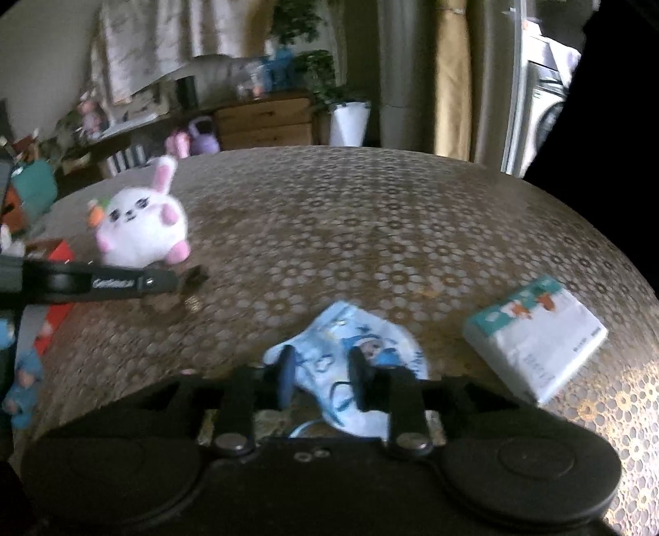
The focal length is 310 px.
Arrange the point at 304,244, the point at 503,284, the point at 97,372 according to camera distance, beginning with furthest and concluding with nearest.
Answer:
the point at 304,244
the point at 503,284
the point at 97,372

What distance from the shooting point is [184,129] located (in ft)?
4.889

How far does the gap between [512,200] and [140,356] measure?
49.3cm

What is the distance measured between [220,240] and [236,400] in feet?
0.940

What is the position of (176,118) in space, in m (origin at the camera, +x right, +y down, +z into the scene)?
(-0.831, -0.927, 1.417)

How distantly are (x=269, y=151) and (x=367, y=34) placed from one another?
1.329 metres

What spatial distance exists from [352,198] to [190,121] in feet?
5.078

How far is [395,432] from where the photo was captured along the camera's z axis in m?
0.059

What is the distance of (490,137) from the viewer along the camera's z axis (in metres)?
1.215

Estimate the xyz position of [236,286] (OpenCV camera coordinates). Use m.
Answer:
(-0.079, 0.004, 0.270)

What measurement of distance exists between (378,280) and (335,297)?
0.139 ft

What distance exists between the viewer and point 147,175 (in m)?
0.559

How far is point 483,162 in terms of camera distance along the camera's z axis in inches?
51.70

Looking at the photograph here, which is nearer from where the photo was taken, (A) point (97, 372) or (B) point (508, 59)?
(A) point (97, 372)

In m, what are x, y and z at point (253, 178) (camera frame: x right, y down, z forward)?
(-0.112, -0.166, 0.466)

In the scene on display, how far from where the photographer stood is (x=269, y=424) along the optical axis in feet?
0.561

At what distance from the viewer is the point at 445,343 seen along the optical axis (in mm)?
209

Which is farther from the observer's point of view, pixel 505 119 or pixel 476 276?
pixel 505 119

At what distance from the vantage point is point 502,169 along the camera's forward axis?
4.141 feet

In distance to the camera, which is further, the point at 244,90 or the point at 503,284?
the point at 244,90

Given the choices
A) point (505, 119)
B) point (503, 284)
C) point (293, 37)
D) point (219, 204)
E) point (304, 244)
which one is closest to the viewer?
point (503, 284)

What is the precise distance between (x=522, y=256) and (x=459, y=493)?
31.3cm

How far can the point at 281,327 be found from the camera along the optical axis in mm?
231
